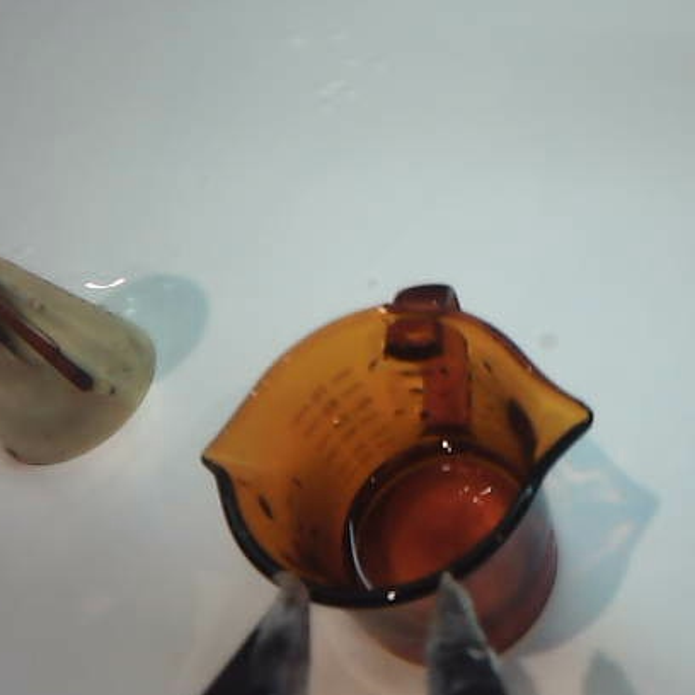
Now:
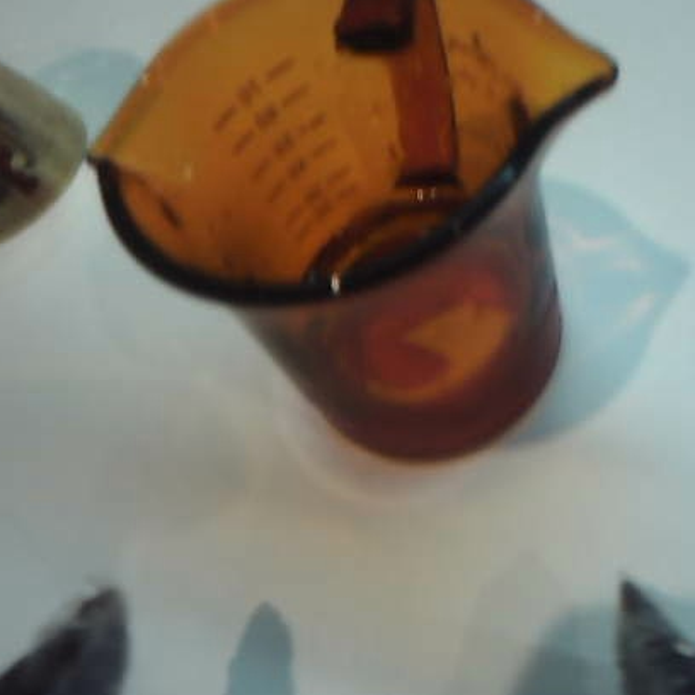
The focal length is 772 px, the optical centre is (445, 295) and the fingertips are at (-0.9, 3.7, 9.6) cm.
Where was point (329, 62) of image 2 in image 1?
[377, 365]
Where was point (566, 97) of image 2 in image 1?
[561, 437]
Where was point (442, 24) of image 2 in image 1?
[463, 347]
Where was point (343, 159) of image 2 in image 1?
[383, 422]
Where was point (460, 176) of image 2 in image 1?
[474, 432]
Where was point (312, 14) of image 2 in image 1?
[367, 340]
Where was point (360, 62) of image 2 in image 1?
[400, 364]
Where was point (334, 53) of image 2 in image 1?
[382, 360]
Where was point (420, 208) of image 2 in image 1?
[443, 453]
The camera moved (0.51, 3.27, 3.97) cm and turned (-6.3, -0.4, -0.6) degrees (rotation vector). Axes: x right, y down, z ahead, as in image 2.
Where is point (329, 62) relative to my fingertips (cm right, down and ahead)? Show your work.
Match in image 1: (377, 365)
Lens distortion: small
With the camera's turn undone = (377, 365) rotated by (6.3, 0.4, 0.6) degrees = (382, 279)
Shift in y = 279 - 62 = 217 px
Pixels from centre = 279 - 295 = -16 px
Depth = (focal length * move down - pixels from centre * move ahead) / shift = (772 * 3.27 - (-16) * 3.97) / 217 = (2524.44 - (-63.52)) / 217 = 2587.96 / 217 = 11.9 cm
Right of the camera = (x - centre x) * depth / focal length = (329 - 445) * 11.9 / 772 = -1.8 cm
Down from the camera = (y - centre y) * depth / focal length = (62 - 295) * 11.9 / 772 = -3.6 cm
From the fingertips = (right, down, depth) - fingertips = (-1.8, -3.6, 11.9) - (-0.9, 3.7, 9.6) = (-0.9, -7.3, 2.3) cm
Between the fingers? no
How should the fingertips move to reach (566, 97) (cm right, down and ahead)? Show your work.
Match in image 1: (561, 437)
Lens distortion: small
With the camera's turn undone = (561, 437) rotated by (6.3, 0.4, 0.6) degrees = (564, 352)
Shift in y = 352 - 97 = 255 px
Pixels from centre = 352 - 295 = 57 px
Depth = (focal length * move down - pixels from centre * move ahead) / shift = (772 * 3.27 - 57 * 3.97) / 255 = (2524.44 - 226.29) / 255 = 2298.15 / 255 = 9.0 cm
Right of the camera = (x - centre x) * depth / focal length = (566 - 445) * 9.0 / 772 = 1.4 cm
Down from the camera = (y - centre y) * depth / focal length = (97 - 295) * 9.0 / 772 = -2.3 cm
From the fingertips = (right, down, depth) - fingertips = (1.4, -2.3, 9.0) - (-0.9, 3.7, 9.6) = (2.3, -6.0, -0.6) cm
Between the fingers? no
